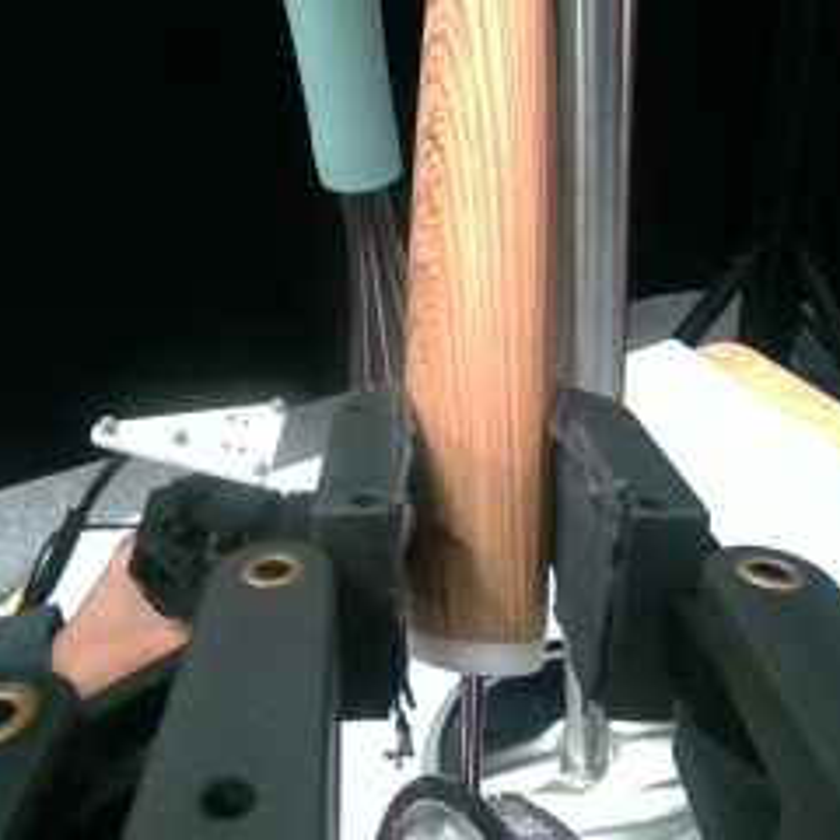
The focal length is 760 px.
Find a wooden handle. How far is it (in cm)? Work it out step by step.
Pixel: (481, 292)
Opposite edges: (411, 337), (554, 337)
Apparent size = 554 - 411 = 143 px
Physical size ≈ 2.0 cm
Depth = focal length * physical size / apparent size = 760 * 2.0 / 143 = 10.6 cm
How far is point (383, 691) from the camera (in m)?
0.080
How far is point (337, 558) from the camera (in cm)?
7.7
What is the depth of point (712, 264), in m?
1.617
